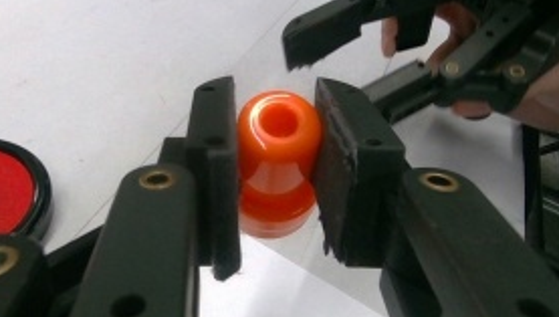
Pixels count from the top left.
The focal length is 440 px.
Which is closest to the camera between the spot at pixel (31, 15) and the spot at pixel (438, 281)? Answer in JSON.
Answer:
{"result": "spot at pixel (438, 281)"}
Can the camera see the glossy orange plastic stamp right now? Answer in JSON.
Answer:
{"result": true}
